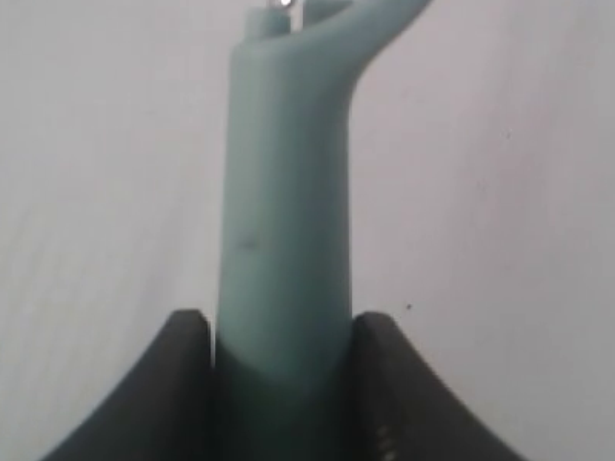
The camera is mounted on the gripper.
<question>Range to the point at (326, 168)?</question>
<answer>0.108 m</answer>
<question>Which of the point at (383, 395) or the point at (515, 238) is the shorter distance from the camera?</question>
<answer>the point at (383, 395)</answer>
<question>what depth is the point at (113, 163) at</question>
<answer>0.204 m</answer>
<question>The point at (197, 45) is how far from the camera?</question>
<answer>0.201 m</answer>
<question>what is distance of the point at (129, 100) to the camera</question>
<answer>0.202 m</answer>
